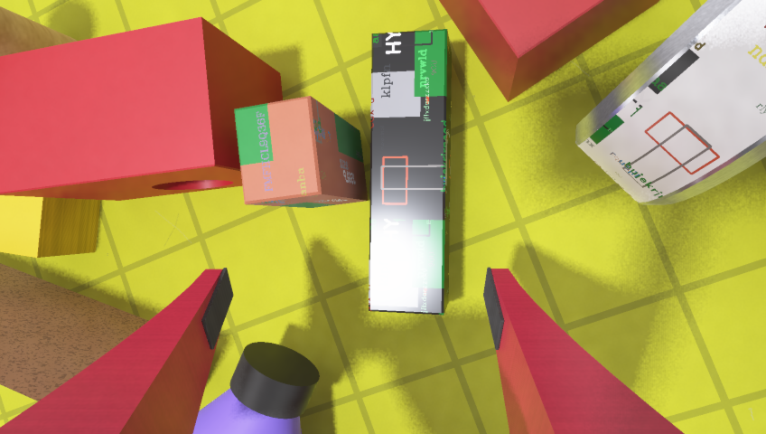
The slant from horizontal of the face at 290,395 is 43 degrees.
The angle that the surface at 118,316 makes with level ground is 90 degrees.
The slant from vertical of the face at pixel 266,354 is 0 degrees.
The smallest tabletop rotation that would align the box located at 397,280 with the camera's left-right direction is 89 degrees.
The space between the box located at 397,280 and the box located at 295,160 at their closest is 0.007 m.
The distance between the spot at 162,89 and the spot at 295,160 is 0.051 m.
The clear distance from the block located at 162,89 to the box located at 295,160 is 0.008 m.
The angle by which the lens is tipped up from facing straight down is 11 degrees.
